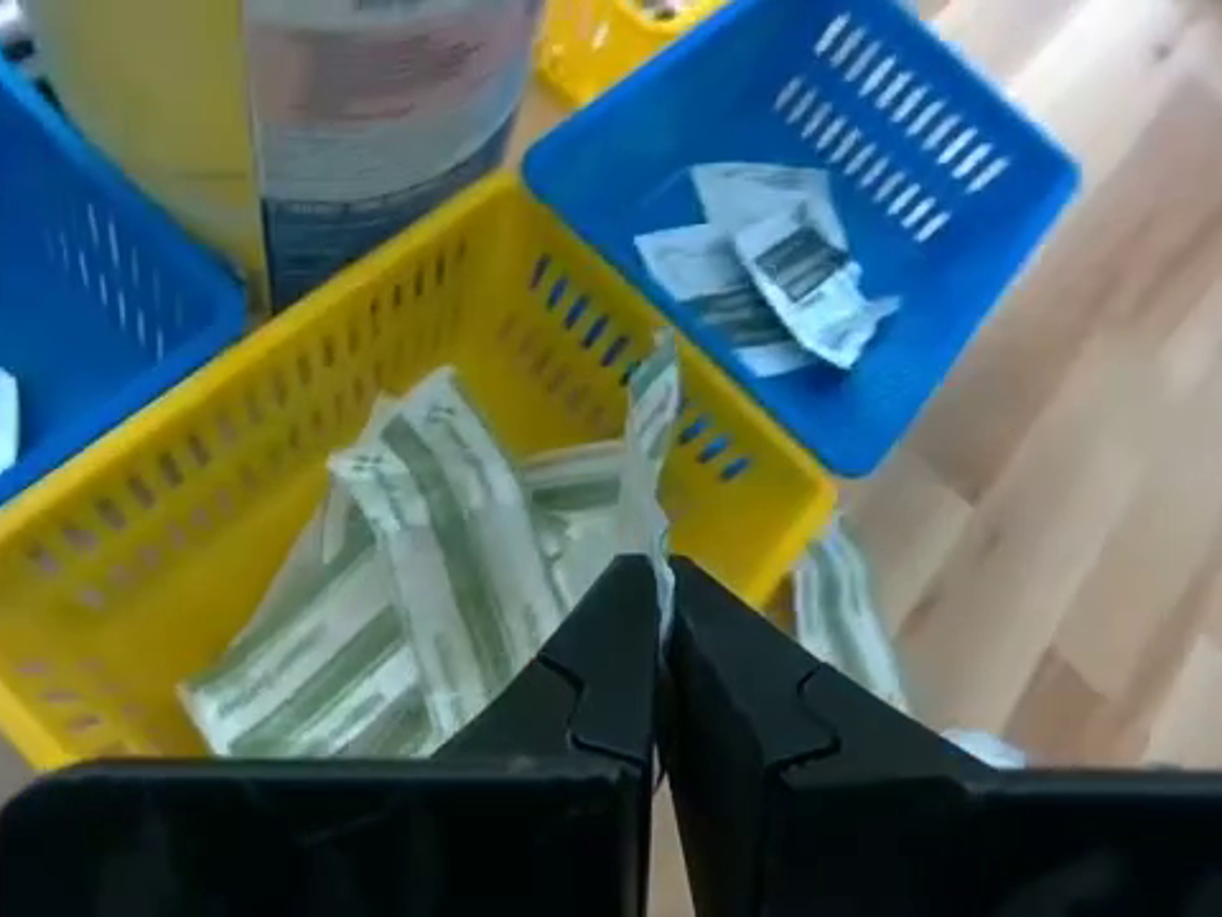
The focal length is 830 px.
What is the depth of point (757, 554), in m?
0.19
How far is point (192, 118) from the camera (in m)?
0.15
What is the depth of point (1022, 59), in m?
0.36
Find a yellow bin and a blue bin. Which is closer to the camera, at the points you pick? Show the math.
Yellow bin: pixel (90, 597), depth ≈ 17.8 cm
Blue bin: pixel (808, 80), depth ≈ 28.8 cm
Comparison: 17.8 < 28.8
Closer to the camera: yellow bin
